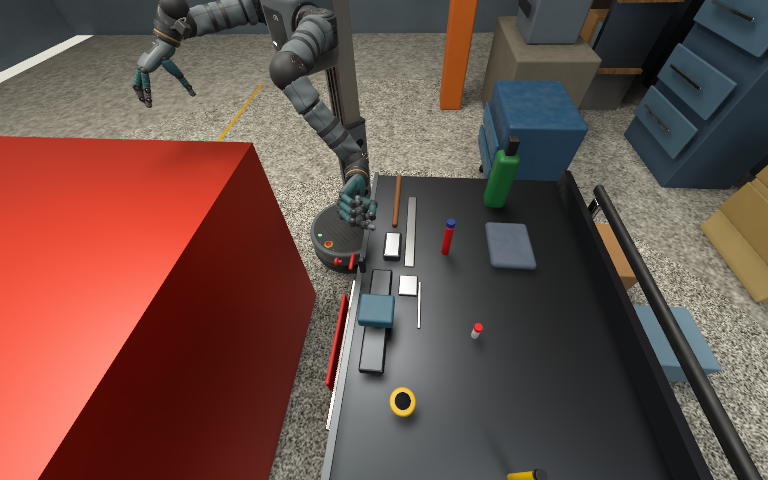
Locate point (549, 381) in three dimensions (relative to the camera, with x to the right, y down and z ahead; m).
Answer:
(0.352, 0.301, 0.643)

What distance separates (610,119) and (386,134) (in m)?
2.083

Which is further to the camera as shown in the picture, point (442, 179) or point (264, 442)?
point (264, 442)

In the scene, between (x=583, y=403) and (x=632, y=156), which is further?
(x=632, y=156)

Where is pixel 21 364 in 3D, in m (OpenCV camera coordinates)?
(-0.651, 0.224, 0.543)

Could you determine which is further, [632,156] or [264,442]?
[632,156]

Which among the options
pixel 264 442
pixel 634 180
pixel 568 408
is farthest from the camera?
pixel 634 180

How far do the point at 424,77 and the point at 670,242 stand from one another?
2.808 m

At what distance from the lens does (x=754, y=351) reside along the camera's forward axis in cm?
146.8

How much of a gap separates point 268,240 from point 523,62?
2035 millimetres

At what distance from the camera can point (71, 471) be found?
0.482m

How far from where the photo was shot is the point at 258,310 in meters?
1.066

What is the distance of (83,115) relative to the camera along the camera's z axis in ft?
10.464

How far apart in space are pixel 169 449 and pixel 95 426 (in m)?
0.230

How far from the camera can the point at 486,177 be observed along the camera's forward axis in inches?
73.41

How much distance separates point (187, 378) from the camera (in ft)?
2.398

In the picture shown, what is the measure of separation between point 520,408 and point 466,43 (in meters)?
2.801

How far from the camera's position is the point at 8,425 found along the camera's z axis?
482mm

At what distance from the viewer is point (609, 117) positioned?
2825 millimetres

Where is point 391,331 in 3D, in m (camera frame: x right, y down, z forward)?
(0.018, 0.219, 0.724)

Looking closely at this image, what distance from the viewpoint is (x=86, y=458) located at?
0.504 metres

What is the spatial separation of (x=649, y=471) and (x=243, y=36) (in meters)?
5.950

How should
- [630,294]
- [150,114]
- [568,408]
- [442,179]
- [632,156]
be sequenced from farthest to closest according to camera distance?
[150,114]
[632,156]
[630,294]
[442,179]
[568,408]
